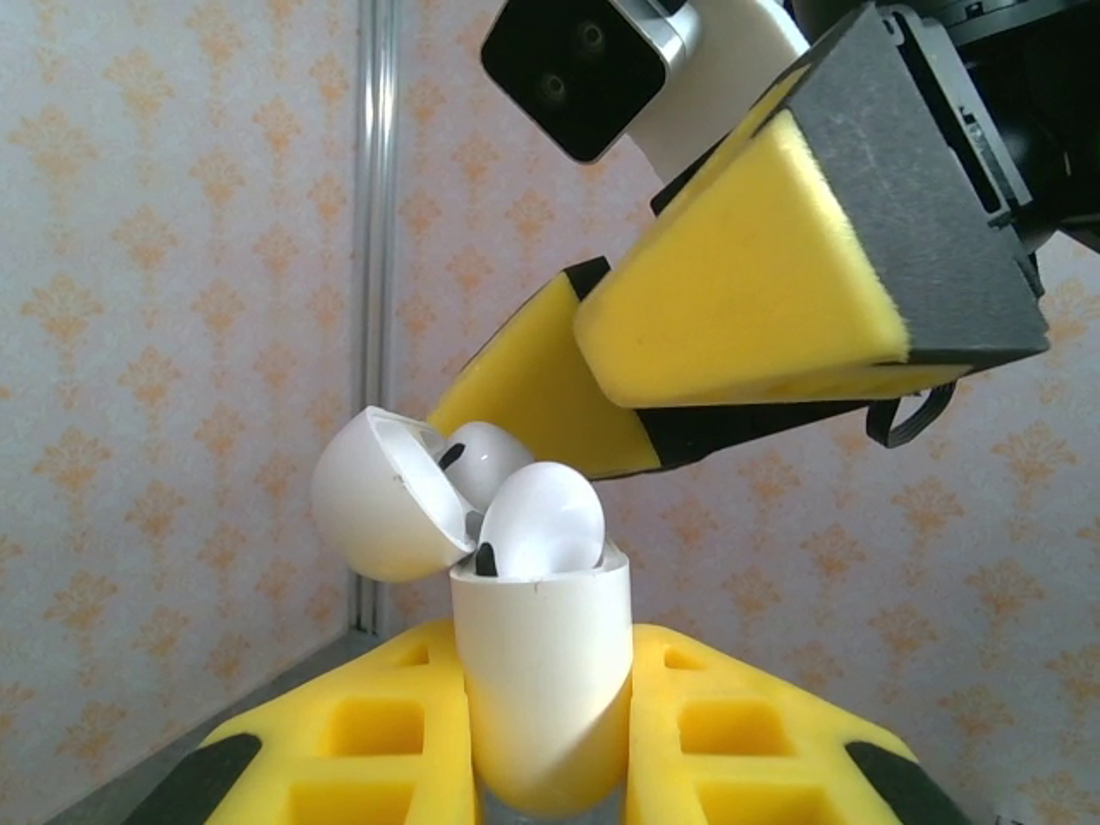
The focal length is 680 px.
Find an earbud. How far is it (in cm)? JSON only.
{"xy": [543, 516], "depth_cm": 7.9}
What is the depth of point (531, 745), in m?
0.072
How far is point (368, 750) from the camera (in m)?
0.075
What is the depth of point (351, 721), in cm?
7.3
